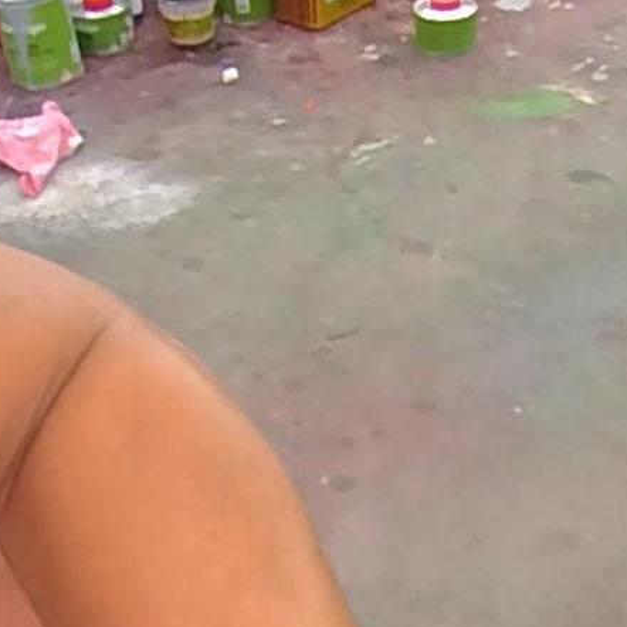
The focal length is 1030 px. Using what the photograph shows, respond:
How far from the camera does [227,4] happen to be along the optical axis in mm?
1687

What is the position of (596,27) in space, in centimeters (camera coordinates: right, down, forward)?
(43.9, -44.4, 157.0)

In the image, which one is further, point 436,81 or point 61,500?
point 436,81

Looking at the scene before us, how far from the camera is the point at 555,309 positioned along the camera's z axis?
106.1 centimetres

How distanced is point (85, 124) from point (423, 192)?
1.668 feet

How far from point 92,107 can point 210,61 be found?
201mm

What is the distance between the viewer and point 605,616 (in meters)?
0.793

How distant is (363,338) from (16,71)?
0.792 metres

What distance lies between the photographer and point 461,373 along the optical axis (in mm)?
1004

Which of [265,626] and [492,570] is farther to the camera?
[492,570]

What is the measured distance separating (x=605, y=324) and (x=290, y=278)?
0.346 meters

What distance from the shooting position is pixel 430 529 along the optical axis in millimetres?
858

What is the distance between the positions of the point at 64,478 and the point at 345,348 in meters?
0.765

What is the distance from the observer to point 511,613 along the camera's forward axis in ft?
2.623

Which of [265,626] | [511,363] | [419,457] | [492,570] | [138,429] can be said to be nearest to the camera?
[265,626]

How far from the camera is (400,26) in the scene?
5.235 feet

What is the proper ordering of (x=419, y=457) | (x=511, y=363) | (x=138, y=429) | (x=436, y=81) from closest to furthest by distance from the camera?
1. (x=138, y=429)
2. (x=419, y=457)
3. (x=511, y=363)
4. (x=436, y=81)

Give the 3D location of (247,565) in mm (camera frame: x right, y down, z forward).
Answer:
(-17, 67, 280)

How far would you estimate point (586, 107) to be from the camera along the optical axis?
4.549 feet

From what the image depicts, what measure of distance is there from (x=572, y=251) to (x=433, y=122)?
12.93 inches

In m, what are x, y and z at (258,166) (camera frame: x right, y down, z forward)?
(-0.071, -0.190, 1.340)

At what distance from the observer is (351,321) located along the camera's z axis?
108.7 centimetres

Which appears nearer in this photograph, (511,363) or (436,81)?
(511,363)
